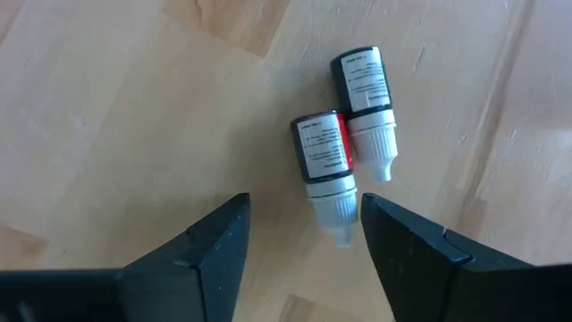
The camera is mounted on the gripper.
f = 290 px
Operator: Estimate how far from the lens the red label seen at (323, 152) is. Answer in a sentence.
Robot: The distance from the camera to the red label seen at (323, 152) comes out to 3.9 in.
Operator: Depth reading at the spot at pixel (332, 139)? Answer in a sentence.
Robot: Judging by eye, the spot at pixel (332, 139) is 3.9 in from the camera.
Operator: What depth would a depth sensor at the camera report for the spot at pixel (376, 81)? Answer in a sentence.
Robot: Relative to the camera, the spot at pixel (376, 81) sits at a depth of 3.9 in.
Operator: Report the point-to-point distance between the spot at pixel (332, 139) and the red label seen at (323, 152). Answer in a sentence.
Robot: The actual distance between the spot at pixel (332, 139) and the red label seen at (323, 152) is close to 0.2 in.
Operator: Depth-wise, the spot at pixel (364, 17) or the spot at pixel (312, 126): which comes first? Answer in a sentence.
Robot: Between the spot at pixel (364, 17) and the spot at pixel (312, 126), the one that comes first in depth is the spot at pixel (312, 126).
